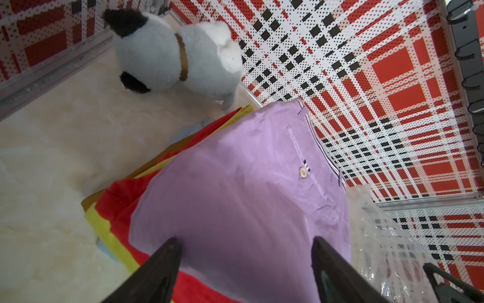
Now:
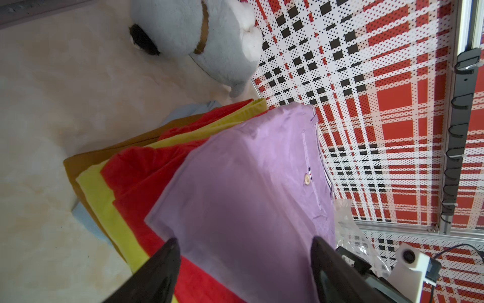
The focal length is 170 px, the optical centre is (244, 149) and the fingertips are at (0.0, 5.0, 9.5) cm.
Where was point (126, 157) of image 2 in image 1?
[112, 190]
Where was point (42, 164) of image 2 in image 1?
[67, 208]
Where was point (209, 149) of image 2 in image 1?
[167, 172]
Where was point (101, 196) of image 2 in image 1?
[104, 227]
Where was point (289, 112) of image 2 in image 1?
[263, 114]
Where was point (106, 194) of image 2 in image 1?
[107, 225]
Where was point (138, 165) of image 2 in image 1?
[123, 195]
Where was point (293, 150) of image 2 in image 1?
[278, 147]
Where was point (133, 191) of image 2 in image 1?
[120, 219]
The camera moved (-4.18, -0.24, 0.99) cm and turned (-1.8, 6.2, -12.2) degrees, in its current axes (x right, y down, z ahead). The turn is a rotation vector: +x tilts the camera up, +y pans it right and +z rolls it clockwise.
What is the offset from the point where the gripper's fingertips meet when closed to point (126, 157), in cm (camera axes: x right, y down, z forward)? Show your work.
Match in image 1: (112, 190)
Lens distortion: small
Corrected for the turn = (112, 190) rotated by (1.8, -6.2, 12.2) degrees = (75, 155)
Disparity in x = 75 - 126 = -51 px
Pixels from centre = 75 - 244 = -169 px
Depth = (focal length * move right - pixels from centre * move ahead) / disparity = (170 * (-4.18) - (-169) * 0.99) / (-51) = (-710.6 - (-167.31)) / (-51) = -543.29 / (-51) = 10.7 cm
Right of the camera = (x - centre x) * depth / focal length = (126 - 244) * 10.7 / 170 = -7.4 cm
Down from the camera = (y - centre y) * depth / focal length = (157 - 149) * 10.7 / 170 = 0.5 cm
From the fingertips = (right, down, depth) - fingertips = (-7.4, 0.5, 10.7) - (0.0, 5.0, 9.5) = (-7.4, -4.5, 1.2) cm
Would the fingertips close on that exact spot? no
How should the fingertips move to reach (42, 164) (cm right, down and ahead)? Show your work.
Match in image 1: (67, 208)
Lens distortion: small
Corrected for the turn = (67, 208) rotated by (1.8, -6.2, 12.2) degrees = (16, 164)
Disparity in x = 16 - 42 = -26 px
Pixels from centre = 16 - 244 = -228 px
Depth = (focal length * move right - pixels from centre * move ahead) / disparity = (170 * (-4.18) - (-228) * 0.99) / (-26) = (-710.6 - (-225.72)) / (-26) = -484.88 / (-26) = 18.6 cm
Right of the camera ~ -22.2 cm
Down from the camera ~ 1.5 cm
From the fingertips = (right, down, depth) - fingertips = (-22.2, 1.5, 18.6) - (0.0, 5.0, 9.5) = (-22.2, -3.5, 9.1) cm
Would the fingertips close on that exact spot? no
